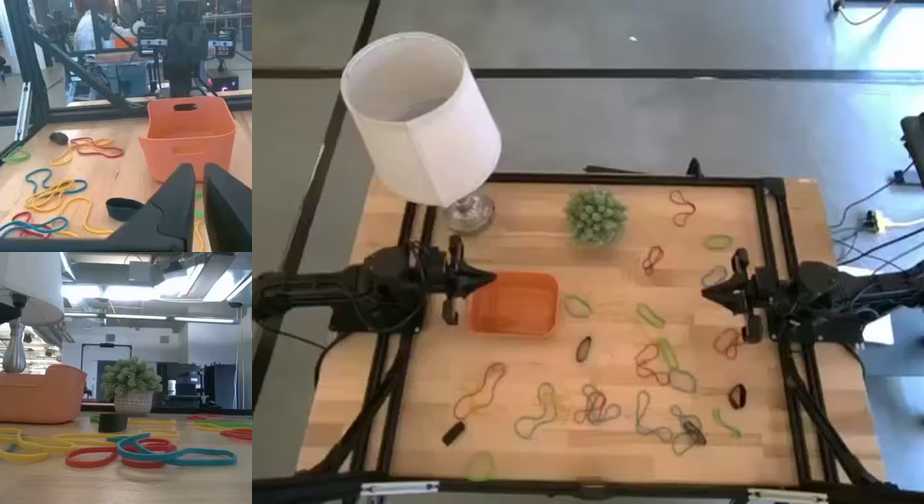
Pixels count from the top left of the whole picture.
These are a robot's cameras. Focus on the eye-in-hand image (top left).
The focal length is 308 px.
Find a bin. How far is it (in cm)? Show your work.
Position in the image: (187, 140)
Edge pixels: (139, 140), (234, 138)
Apparent size = sqrt((234 - 139)^2 + (140 - 138)^2) = 95 px
Real size: about 13.0 cm
Distance from the camera = focal length * real size / apparent size = 308 * 13.0 / 95 = 42.1 cm
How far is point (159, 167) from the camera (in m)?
0.432
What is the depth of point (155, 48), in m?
0.568
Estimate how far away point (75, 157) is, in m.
0.576
